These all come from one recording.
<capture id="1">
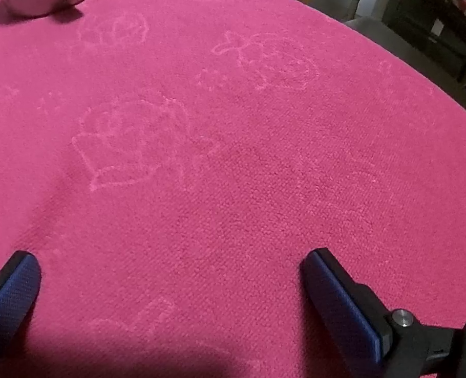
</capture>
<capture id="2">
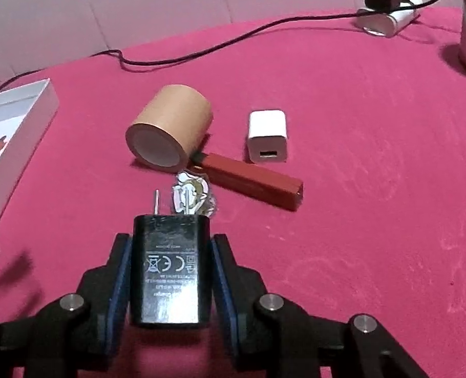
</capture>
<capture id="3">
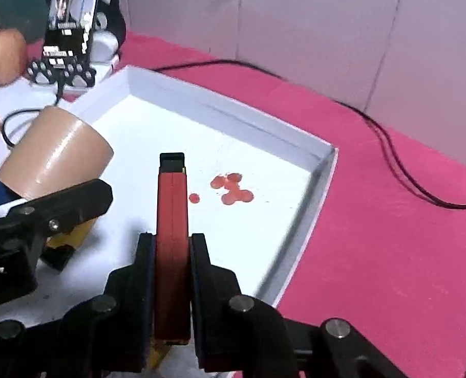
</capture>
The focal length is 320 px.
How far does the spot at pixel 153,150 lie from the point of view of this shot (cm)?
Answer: ~30.8 centimetres
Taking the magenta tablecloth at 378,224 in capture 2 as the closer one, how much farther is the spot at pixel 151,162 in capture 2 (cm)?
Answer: ~5.4 centimetres
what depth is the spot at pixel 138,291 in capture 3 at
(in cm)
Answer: ~8.4 centimetres
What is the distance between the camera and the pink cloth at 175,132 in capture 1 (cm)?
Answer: ~15.0 centimetres
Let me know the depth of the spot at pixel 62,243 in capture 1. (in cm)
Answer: ~11.3 centimetres
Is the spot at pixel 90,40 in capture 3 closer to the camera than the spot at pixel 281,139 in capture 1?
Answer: no
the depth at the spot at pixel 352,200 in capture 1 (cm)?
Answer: ~14.4 centimetres
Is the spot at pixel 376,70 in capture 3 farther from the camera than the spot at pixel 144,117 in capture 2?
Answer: yes
